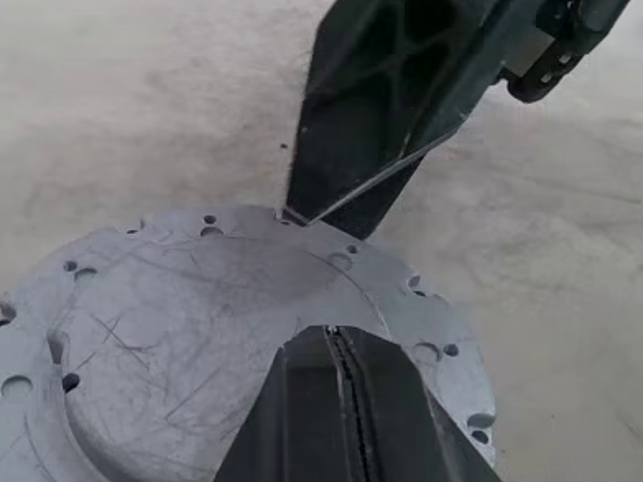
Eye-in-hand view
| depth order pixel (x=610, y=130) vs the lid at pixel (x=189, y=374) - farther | pixel (x=610, y=130) |
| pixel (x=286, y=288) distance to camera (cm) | 12.0 |
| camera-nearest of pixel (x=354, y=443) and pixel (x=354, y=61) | pixel (x=354, y=443) |
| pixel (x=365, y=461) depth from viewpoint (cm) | 6.4 |
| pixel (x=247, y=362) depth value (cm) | 10.6 |
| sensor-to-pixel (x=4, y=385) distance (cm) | 10.0 |
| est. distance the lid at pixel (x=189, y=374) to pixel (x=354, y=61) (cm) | 5.5 |
